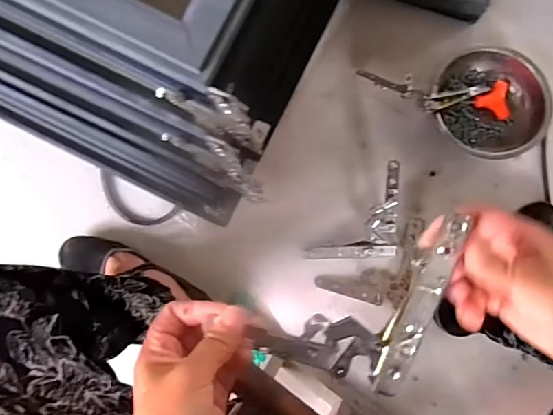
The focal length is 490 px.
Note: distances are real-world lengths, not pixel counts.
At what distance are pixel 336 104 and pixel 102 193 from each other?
1.321ft

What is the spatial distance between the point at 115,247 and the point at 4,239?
204 millimetres

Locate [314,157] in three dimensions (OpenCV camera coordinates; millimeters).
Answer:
(61, -79, 781)

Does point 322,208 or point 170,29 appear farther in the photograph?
point 322,208

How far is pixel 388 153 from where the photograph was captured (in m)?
0.791

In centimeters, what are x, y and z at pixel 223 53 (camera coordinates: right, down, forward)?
(-4.1, -11.8, 37.6)

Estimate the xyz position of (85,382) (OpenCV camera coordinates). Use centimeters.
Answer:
(-15.6, 14.4, 39.9)

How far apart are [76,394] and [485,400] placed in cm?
65.9

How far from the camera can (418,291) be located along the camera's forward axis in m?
0.344

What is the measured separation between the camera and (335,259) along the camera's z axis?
0.772 metres

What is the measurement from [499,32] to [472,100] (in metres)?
0.145

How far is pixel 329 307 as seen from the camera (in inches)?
30.36

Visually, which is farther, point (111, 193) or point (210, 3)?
point (111, 193)

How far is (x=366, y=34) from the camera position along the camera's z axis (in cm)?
81.4

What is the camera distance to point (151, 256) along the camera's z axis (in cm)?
77.8

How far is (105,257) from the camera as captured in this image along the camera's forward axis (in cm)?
72.5

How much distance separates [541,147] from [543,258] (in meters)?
0.552

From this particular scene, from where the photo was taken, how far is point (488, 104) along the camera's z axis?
78.9 cm

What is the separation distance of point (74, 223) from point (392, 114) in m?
0.535

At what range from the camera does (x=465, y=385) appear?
2.576ft

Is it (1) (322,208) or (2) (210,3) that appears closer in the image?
(2) (210,3)
